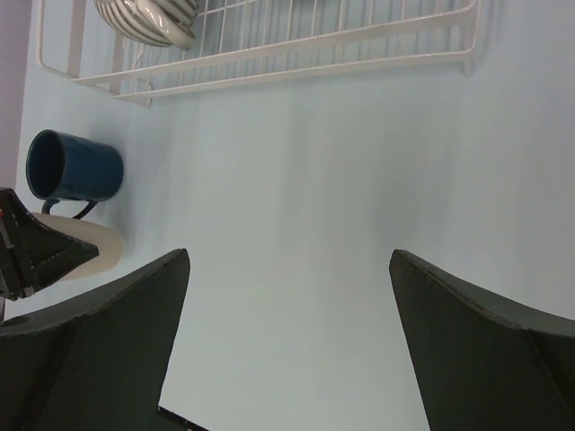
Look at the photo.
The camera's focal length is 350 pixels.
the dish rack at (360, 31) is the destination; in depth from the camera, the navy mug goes closer
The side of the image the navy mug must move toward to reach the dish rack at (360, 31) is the right.
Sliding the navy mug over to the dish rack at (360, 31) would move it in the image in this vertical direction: up.
